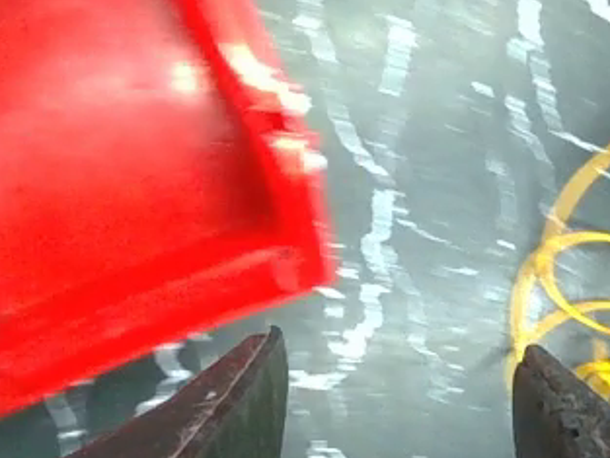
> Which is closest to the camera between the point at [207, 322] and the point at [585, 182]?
the point at [207, 322]
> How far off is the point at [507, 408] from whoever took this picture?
32.3 centimeters
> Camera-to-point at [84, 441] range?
31.0 centimeters
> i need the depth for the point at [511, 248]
31.6 centimeters
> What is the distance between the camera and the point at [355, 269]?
31.2 centimeters
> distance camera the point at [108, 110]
29.4 centimeters
